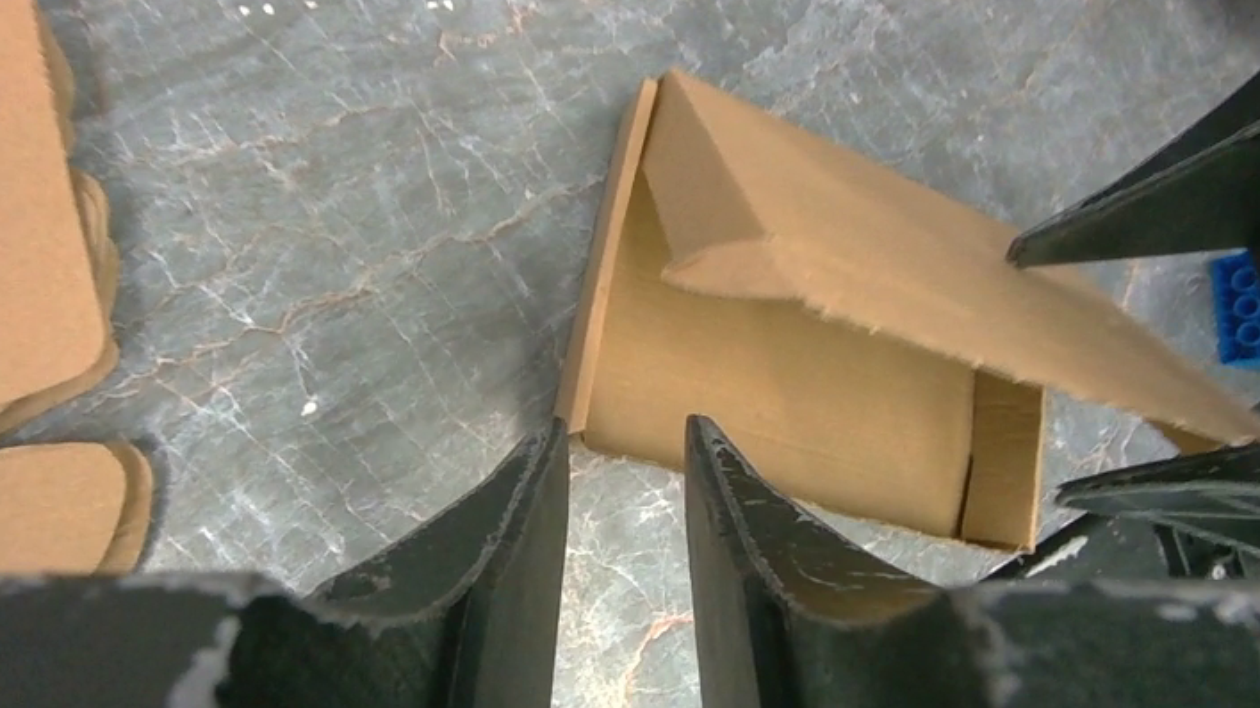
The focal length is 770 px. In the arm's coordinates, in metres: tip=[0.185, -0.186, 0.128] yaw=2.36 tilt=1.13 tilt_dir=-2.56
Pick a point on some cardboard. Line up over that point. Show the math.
Cardboard: at (808, 255)
Going straight down, the gripper lands at: (479, 462)
Gap right in the picture ≈ 0.045 m
Gap up in the picture ≈ 0.042 m
Picture right, in the arm's axes = (cos(yaw), sin(yaw)) = (cos(2.36), sin(2.36)) = (-0.710, 0.704)
Picture up, in the arm's axes = (-sin(yaw), cos(yaw)) = (-0.704, -0.710)
Move = gap right * picture right + gap up * picture up = 0.045 * (-0.710, 0.704) + 0.042 * (-0.704, -0.710) = (-0.062, 0.002) m
New position = tip + move = (0.185, -0.186) + (-0.062, 0.002) = (0.123, -0.184) m
Distance to move = sqrt((-0.062)^2 + 0.002^2) = 0.062 m
Lined up to begin with (within 0.02 m)? 0.062 >= 0.02, so no
